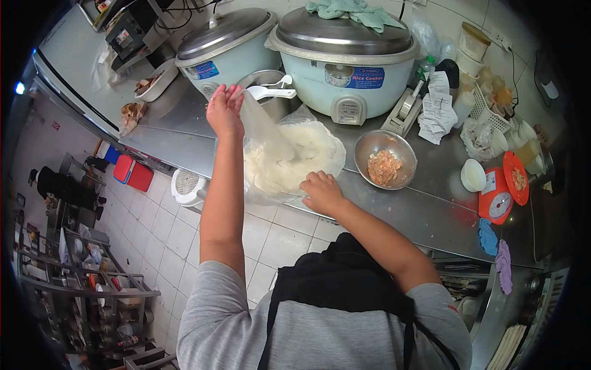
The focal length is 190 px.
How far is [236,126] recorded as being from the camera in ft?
1.050

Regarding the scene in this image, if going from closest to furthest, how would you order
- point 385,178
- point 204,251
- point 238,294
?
point 238,294 → point 204,251 → point 385,178

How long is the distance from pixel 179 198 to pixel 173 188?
0.115 meters

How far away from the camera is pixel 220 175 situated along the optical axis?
30.8 centimetres

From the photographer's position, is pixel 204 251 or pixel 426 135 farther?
pixel 426 135

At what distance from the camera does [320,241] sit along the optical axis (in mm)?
1242

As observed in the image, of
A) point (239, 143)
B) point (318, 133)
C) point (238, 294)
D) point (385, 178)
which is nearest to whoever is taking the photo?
point (238, 294)

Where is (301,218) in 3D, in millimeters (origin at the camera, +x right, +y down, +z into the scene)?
(58, 229, 1308)

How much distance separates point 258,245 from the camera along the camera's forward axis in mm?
1290

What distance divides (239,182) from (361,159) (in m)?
0.320

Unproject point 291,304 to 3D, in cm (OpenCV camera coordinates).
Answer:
(-0.1, 15.1, 20.8)

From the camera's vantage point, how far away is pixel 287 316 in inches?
7.47

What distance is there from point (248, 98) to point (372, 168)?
36.0 centimetres

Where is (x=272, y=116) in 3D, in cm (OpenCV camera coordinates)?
(-6.4, -22.2, 57.4)

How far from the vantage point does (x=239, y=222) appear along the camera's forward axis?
32.9 cm

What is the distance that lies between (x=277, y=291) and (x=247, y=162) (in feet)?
1.353

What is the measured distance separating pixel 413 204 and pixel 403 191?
0.153ft

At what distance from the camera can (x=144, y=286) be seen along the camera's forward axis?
50.60 inches

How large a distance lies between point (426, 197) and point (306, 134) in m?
0.407

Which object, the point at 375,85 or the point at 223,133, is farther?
the point at 375,85

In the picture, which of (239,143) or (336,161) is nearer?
(239,143)

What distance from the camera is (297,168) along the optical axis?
1.741 feet

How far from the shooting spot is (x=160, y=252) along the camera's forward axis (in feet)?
4.654
